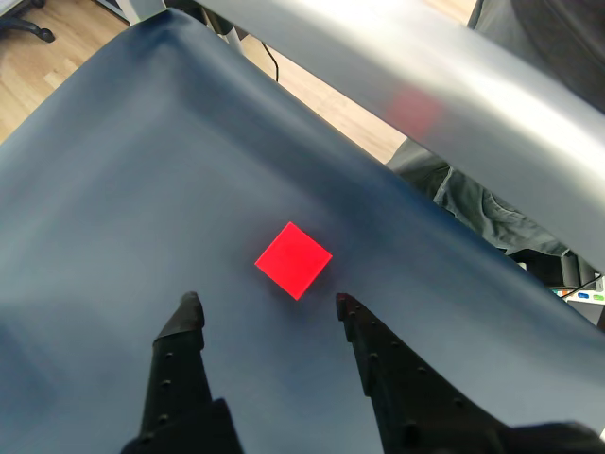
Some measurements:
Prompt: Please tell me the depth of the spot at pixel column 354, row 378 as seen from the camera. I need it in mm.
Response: about 139 mm

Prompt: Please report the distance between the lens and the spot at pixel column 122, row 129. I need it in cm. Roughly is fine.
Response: about 16 cm

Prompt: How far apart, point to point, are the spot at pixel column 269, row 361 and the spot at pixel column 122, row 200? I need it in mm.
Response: about 143 mm

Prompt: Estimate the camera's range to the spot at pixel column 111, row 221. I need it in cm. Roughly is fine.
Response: about 16 cm

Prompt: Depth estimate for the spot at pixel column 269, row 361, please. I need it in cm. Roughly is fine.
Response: about 14 cm

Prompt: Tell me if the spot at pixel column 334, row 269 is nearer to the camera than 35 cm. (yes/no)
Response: yes

